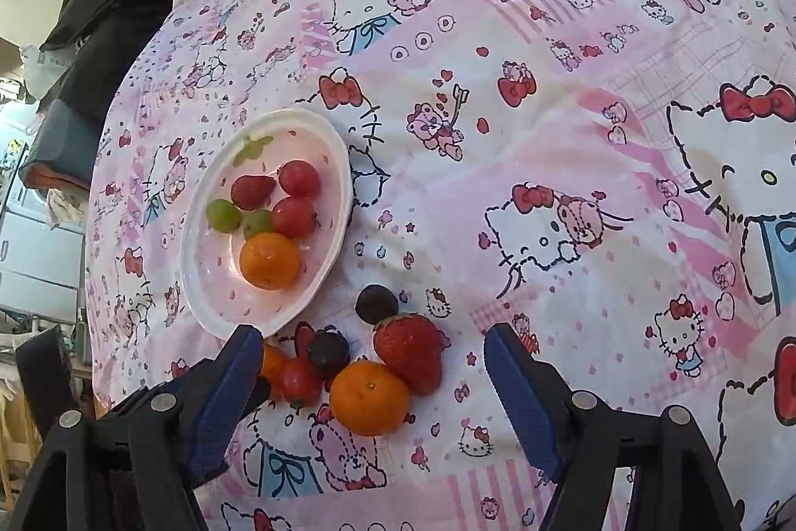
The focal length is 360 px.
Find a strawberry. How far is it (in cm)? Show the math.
Location: (409, 343)
Edge pixels: (392, 371), (437, 328)
Apparent size = √((437 − 392)² + (371 − 328)²) = 62 px
Real size ≈ 3.2 cm
Depth = focal length × real size / apparent size = 360 × 3.2 / 62 = 18.6 cm
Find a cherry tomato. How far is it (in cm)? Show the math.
Location: (298, 177)
Edge pixels: (297, 196), (301, 160)
Apparent size = √((301 − 297)² + (196 − 160)²) = 36 px
Real size ≈ 2.8 cm
Depth = focal length × real size / apparent size = 360 × 2.8 / 36 = 28.0 cm
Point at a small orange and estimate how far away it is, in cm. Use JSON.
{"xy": [370, 398], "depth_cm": 16.8}
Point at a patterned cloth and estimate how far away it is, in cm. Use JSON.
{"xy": [577, 72], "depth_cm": 17.2}
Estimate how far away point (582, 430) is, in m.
0.061
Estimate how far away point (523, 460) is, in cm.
13.8
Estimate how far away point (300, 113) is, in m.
0.281
